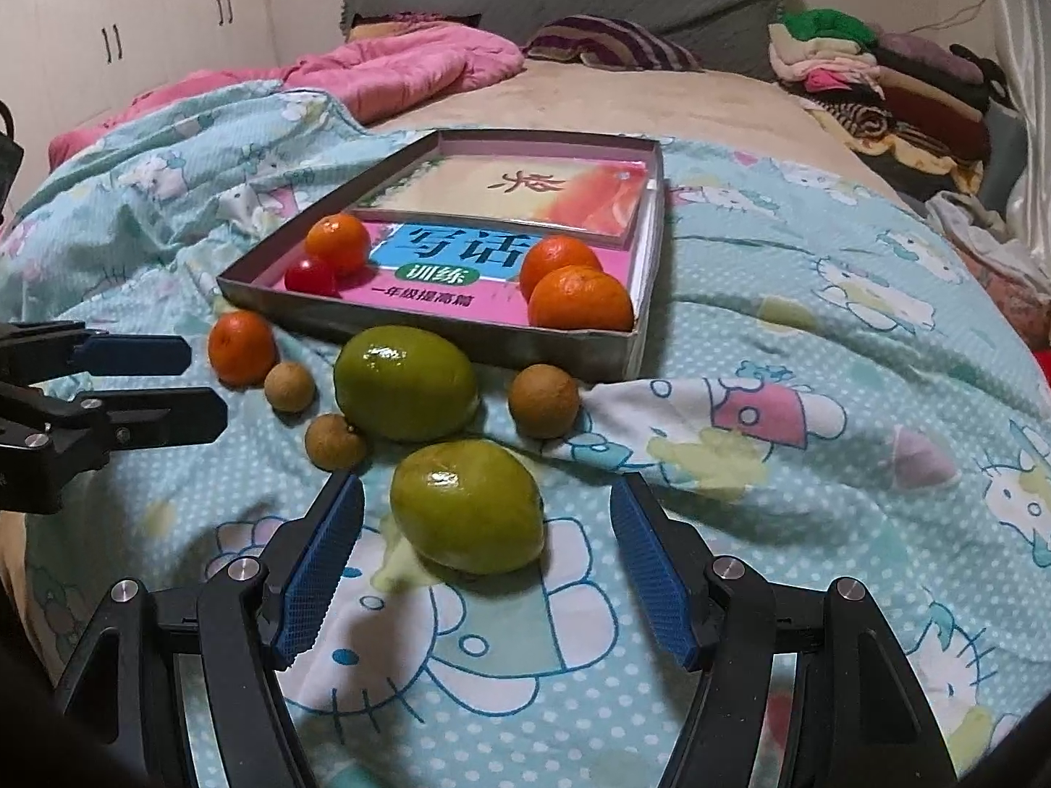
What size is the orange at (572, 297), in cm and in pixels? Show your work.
Actual size ≈ 3.7 cm
Edges: (531, 296), (630, 299)
Size in the image = √((630 - 531)² + (299 - 296)²) = 99 px
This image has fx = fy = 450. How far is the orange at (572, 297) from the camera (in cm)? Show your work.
Distance = focal length × actual size / size in the image = 450 × 3.7 / 99 = 16.8 cm
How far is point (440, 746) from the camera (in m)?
0.087
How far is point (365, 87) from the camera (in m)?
0.607
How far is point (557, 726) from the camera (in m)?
0.089
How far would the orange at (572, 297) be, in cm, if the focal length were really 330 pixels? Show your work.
Distance = focal length × actual size / size in the image = 330 × 3.7 / 99 = 12.3 cm
